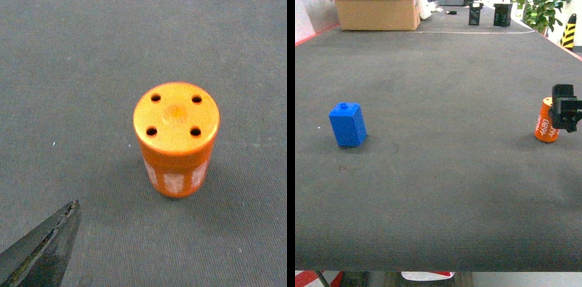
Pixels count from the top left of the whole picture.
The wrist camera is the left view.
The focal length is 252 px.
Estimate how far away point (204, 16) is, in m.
0.285
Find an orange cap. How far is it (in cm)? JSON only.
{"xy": [176, 137], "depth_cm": 12.0}
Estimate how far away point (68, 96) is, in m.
0.237
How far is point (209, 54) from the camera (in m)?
0.254
